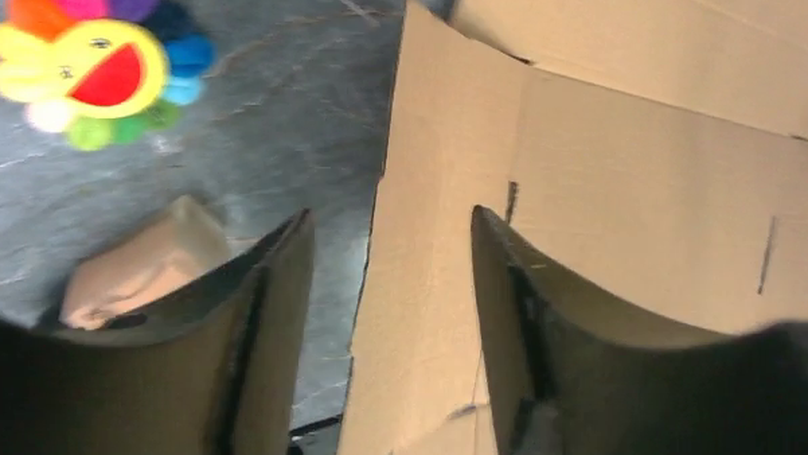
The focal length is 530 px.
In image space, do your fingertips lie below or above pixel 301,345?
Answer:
above
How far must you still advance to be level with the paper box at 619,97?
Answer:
14.2 centimetres
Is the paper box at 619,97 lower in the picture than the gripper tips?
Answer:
nope
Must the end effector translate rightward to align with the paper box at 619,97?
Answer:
yep
